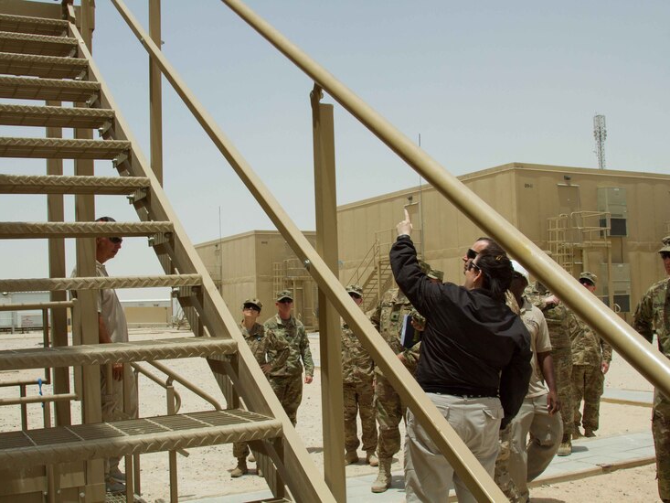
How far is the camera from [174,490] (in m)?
4.18

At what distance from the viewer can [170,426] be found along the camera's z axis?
258 centimetres

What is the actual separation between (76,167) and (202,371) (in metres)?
15.8

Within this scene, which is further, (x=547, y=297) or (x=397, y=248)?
(x=547, y=297)

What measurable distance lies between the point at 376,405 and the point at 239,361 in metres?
4.72

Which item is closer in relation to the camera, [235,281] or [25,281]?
[25,281]

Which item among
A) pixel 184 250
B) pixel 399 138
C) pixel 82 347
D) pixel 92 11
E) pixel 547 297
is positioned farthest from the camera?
pixel 547 297

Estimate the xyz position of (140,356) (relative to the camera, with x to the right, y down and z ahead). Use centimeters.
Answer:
(-69, 37, 271)

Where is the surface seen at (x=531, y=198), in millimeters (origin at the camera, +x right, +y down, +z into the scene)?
(5960, -1594, 23111)

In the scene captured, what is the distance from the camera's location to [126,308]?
5479cm

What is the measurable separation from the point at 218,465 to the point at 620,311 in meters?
18.9

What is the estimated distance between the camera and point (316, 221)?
2544 millimetres

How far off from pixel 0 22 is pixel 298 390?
16.4ft

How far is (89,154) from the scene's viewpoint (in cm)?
416

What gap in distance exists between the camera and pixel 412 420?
3.49 meters

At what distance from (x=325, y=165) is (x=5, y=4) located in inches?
160

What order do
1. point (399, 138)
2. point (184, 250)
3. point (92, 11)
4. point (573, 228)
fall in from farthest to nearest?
point (573, 228)
point (92, 11)
point (184, 250)
point (399, 138)

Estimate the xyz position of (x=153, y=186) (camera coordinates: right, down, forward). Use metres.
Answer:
(-0.91, -0.33, 3.86)

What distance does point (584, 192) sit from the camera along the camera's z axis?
24583mm

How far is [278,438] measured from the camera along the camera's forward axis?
2.58 m

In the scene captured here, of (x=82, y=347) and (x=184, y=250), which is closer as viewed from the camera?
(x=82, y=347)

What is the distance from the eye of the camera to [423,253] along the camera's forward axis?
25.2 metres

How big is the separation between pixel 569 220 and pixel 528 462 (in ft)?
64.0
